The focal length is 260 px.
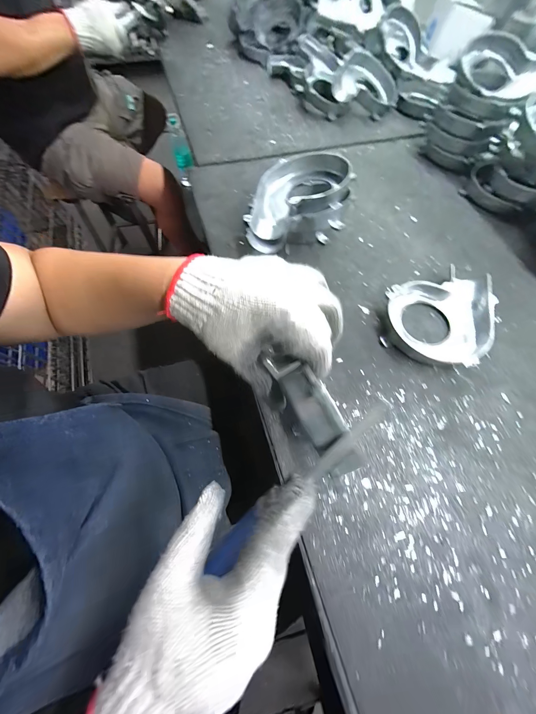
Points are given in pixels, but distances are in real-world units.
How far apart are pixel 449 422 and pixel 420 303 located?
0.195 meters

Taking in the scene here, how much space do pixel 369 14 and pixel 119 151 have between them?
2.507ft

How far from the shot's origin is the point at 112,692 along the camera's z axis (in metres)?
0.149

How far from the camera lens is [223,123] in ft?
2.011

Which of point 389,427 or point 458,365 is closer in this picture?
point 389,427

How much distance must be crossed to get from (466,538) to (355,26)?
1.137m

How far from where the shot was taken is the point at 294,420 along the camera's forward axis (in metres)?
0.345

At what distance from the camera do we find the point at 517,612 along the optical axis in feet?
0.879

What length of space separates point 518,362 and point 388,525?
322 mm

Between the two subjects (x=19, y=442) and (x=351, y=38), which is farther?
(x=351, y=38)

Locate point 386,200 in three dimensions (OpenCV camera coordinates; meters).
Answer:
(0.250, -0.331, 0.540)

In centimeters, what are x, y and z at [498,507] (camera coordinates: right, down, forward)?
(27.7, 18.1, 30.7)

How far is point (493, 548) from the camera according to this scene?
0.291m

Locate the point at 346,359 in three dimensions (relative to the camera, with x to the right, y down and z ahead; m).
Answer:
(0.117, 0.003, 0.382)

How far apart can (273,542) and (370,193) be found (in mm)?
644

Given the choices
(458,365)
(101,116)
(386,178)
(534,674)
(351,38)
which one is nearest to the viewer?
(534,674)

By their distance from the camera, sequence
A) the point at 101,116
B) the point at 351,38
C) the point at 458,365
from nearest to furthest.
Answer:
the point at 458,365 → the point at 351,38 → the point at 101,116

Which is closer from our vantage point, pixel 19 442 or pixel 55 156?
pixel 19 442

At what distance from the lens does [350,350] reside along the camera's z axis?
388 millimetres

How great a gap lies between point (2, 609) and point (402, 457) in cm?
38.2

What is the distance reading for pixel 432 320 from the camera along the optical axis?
1.362 feet

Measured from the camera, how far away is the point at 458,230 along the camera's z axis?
1.681ft

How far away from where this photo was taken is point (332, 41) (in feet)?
2.263
